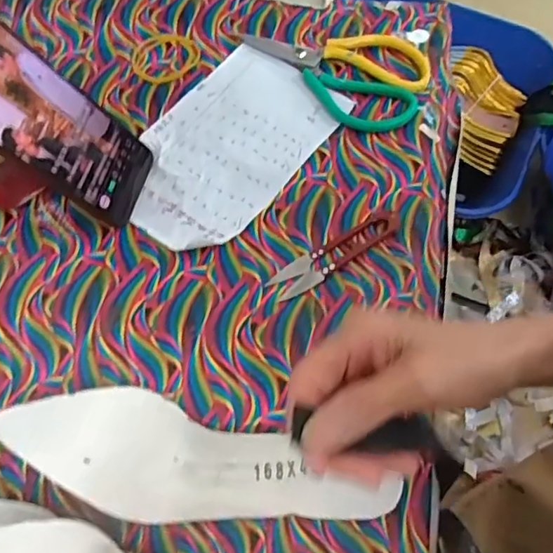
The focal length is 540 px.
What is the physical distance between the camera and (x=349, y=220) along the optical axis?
17.67 inches

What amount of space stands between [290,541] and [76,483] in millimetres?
142

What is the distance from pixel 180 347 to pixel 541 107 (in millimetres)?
1047

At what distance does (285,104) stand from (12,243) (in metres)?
0.258

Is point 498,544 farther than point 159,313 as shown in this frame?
Yes

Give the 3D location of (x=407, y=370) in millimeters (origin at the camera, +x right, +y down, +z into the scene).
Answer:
(65, 46, 264)

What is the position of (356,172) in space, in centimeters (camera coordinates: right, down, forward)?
(7.0, -9.0, 46.4)

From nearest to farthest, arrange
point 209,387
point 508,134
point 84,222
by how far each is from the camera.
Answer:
point 209,387 < point 84,222 < point 508,134

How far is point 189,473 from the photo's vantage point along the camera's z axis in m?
0.374

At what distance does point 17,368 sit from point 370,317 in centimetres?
27.8

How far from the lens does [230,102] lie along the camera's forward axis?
1.627 feet

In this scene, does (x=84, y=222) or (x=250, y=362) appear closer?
(x=250, y=362)

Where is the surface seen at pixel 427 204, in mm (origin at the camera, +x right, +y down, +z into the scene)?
(128, -61, 445)

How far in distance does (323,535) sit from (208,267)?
0.686ft

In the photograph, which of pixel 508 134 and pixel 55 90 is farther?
pixel 508 134

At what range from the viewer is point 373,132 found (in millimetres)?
476

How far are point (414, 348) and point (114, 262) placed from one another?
10.54 inches

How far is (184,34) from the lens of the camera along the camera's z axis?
0.532 meters

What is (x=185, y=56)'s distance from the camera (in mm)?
526

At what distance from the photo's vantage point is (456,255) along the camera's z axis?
115.6cm

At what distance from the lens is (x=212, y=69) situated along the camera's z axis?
52.0 cm

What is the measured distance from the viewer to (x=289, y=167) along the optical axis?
0.469 meters

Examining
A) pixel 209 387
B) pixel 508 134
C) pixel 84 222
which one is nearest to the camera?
pixel 209 387
